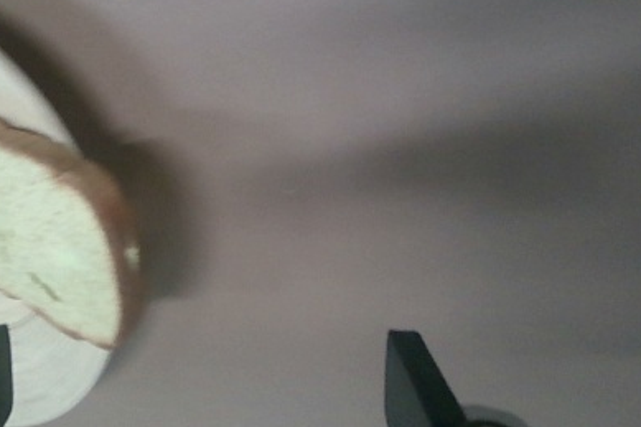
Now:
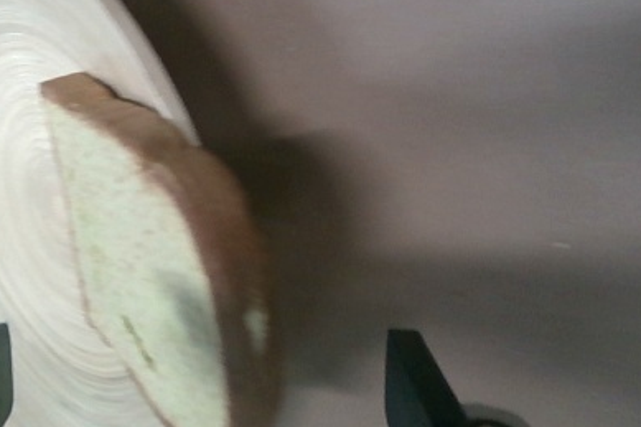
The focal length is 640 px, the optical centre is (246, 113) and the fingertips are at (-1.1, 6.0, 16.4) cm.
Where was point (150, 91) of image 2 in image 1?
[44, 124]
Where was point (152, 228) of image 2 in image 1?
[61, 210]
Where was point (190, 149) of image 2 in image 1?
[81, 160]
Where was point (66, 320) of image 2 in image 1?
out of view
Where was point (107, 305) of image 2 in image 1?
[15, 269]
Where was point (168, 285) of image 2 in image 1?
[74, 243]
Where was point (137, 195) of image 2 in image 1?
[48, 192]
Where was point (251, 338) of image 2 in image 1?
[129, 264]
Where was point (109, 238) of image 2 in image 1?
[20, 221]
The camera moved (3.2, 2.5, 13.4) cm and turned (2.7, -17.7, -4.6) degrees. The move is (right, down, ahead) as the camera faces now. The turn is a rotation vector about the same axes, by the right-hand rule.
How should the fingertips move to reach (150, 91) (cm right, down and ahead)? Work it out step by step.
In image 1: (44, 124)
Lens distortion: small
With the camera's turn undone = (44, 124) rotated by (-2.7, 17.7, 4.6) degrees = (246, 145)
Shift in x = 246 − 150 = 96 px
Pixels from centre = 246 − 246 = 0 px
Depth = (focal length × move right − pixels from centre × move ahead) / shift = (640 × 3.2 − 0 × 13.4) / 96 = (2048 − 0) / 96 = 2048 / 96 = 21.3 cm
Right of the camera = (x − centre x) × depth / focal length = (150 − 246) × 21.3 / 640 = -3.2 cm
Down from the camera = (y − centre y) × depth / focal length = (91 − 113) × 21.3 / 640 = -0.7 cm
Offset = (right, down, depth) − fingertips = (-3.2, -0.7, 21.3) − (-1.1, 6.0, 16.4) = (-2.1, -6.7, 4.9) cm
If I closed now, would that point be between the fingertips? no
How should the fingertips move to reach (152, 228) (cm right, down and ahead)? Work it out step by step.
In image 1: (61, 210)
Lens distortion: small
With the camera's turn undone = (61, 210) rotated by (-2.7, 17.7, 4.6) degrees = (255, 230)
Shift in x = 255 − 152 = 103 px
Pixels from centre = 255 − 246 = 9 px
Depth = (focal length × move right − pixels from centre × move ahead) / shift = (640 × 3.2 − 9 × 13.4) / 103 = (2048 − 120.6) / 103 = 1927.4 / 103 = 18.7 cm
Right of the camera = (x − centre x) × depth / focal length = (152 − 246) × 18.7 / 640 = -2.7 cm
Down from the camera = (y − centre y) × depth / focal length = (228 − 113) × 18.7 / 640 = 3.4 cm
Offset = (right, down, depth) − fingertips = (-2.7, 3.4, 18.7) − (-1.1, 6.0, 16.4) = (-1.6, -2.6, 2.3) cm
If I closed now, would that point be between the fingertips? no
